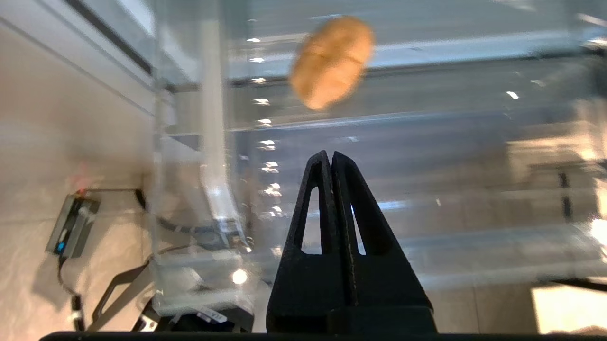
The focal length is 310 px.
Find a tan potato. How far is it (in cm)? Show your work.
Position in the image: (335, 51)
Edge pixels: (301, 48), (360, 76)
Apparent span = √((360 - 301)² + (76 - 48)²) = 65 px
Real span ≈ 6.7 cm
Distance = focal length · real span / apparent span = 310 · 6.7 / 65 = 32.0 cm
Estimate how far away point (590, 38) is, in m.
0.354
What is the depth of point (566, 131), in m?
0.368
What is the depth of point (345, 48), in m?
0.300
